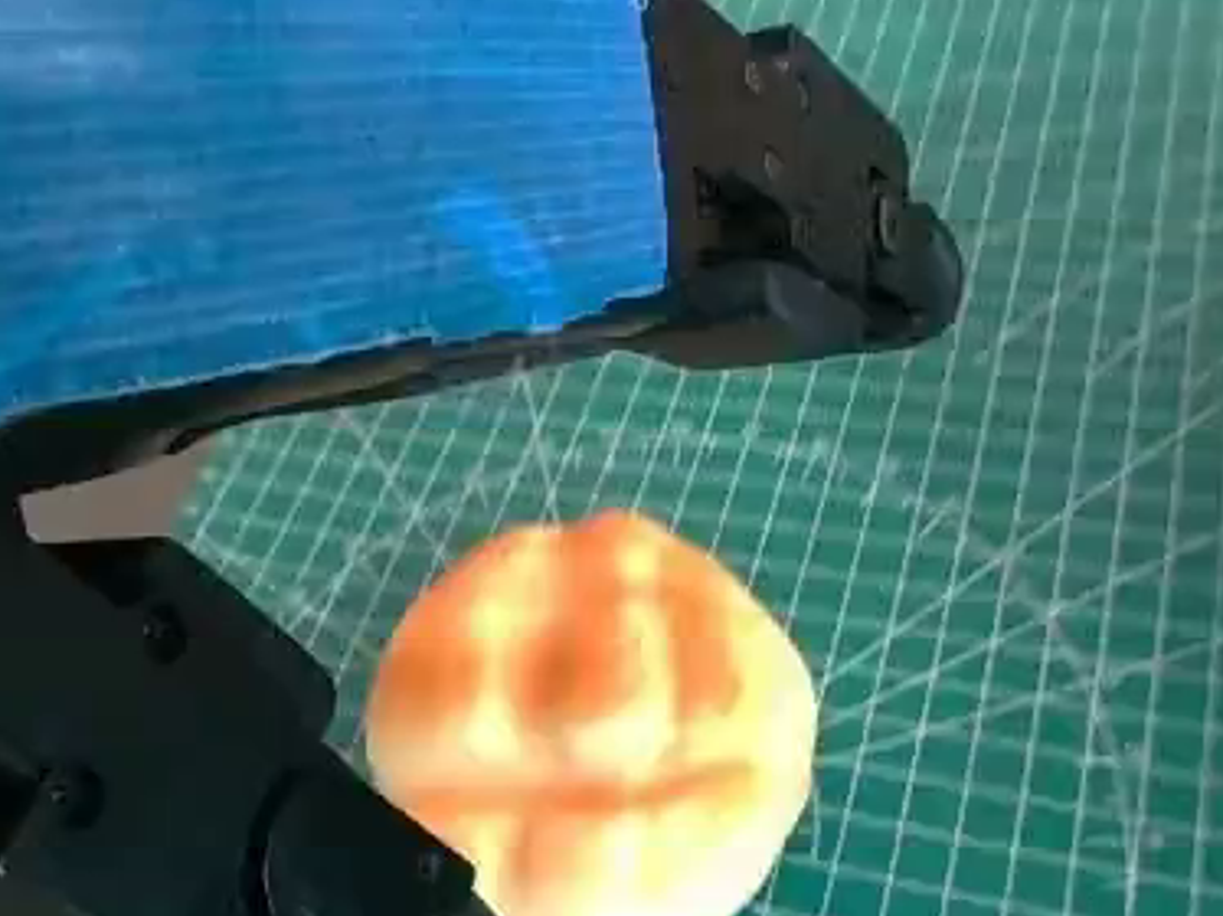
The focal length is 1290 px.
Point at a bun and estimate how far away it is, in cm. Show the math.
Pixel: (590, 744)
Endpoints: (456, 561), (743, 904)
Size in the image = sqrt((743 - 456)^2 + (904 - 561)^2) = 447 px
Real size ≈ 7.4 cm
Depth = focal length * real size / size in the image = 1290 * 7.4 / 447 = 21.4 cm
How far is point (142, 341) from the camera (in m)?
0.060
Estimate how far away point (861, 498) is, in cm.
26.3
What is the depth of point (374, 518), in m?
0.284
